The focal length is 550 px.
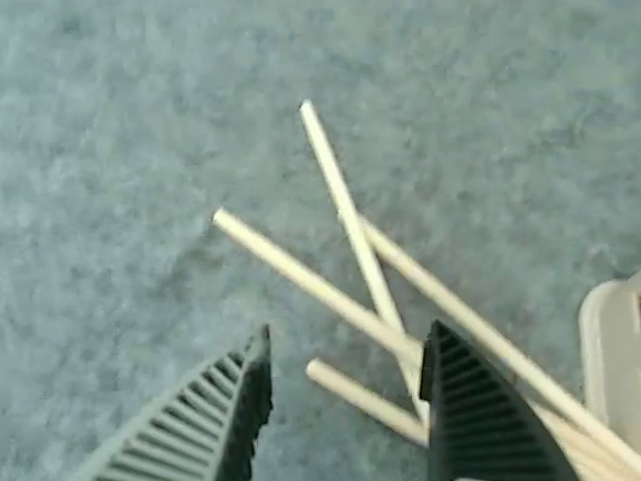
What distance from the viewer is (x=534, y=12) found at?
0.259 meters

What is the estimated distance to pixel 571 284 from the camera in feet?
0.658

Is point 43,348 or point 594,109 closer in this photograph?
point 43,348

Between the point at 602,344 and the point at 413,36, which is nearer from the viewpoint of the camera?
the point at 602,344

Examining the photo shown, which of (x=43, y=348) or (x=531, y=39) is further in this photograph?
(x=531, y=39)

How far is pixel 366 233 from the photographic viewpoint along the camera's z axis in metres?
0.199

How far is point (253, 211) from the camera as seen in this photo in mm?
204

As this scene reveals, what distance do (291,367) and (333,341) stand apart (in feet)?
0.056

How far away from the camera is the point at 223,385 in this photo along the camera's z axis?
0.103 meters

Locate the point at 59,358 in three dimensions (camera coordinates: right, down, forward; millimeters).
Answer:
(-84, 38, 178)

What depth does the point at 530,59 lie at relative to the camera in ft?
0.809

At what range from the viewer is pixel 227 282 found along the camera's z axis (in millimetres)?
191

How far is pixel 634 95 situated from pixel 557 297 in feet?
0.354

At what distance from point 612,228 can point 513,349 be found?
70 mm

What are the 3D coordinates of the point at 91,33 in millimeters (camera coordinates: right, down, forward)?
(-96, -86, 236)

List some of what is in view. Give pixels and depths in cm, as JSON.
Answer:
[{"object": "loose chopsticks", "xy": [347, 212], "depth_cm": 20.2}]

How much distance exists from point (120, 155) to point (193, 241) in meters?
0.047

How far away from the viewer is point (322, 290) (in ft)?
0.614
